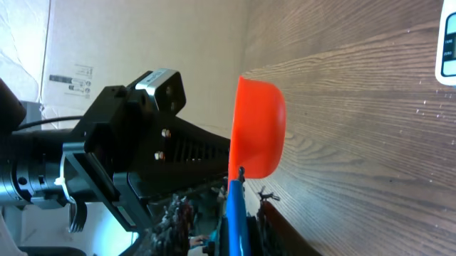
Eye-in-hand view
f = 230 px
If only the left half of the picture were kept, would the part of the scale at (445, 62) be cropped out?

yes

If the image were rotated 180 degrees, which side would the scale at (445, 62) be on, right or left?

left

